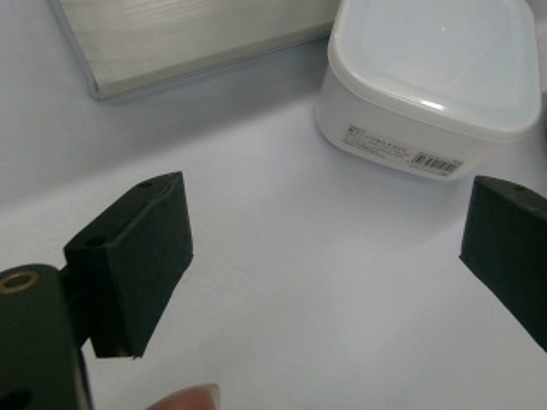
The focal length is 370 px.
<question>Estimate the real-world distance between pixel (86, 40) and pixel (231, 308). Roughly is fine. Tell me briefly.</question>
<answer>Taking depth into account, pixel (86, 40) and pixel (231, 308) are 18 cm apart.</answer>
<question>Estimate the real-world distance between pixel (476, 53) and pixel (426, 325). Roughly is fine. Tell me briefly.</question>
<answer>Taking depth into account, pixel (476, 53) and pixel (426, 325) are 15 cm apart.</answer>
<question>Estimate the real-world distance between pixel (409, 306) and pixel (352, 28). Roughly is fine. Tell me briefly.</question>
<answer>Taking depth into account, pixel (409, 306) and pixel (352, 28) are 15 cm apart.</answer>
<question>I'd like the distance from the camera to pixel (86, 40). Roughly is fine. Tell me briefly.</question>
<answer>From the viewpoint of this photo, pixel (86, 40) is 22 cm away.</answer>
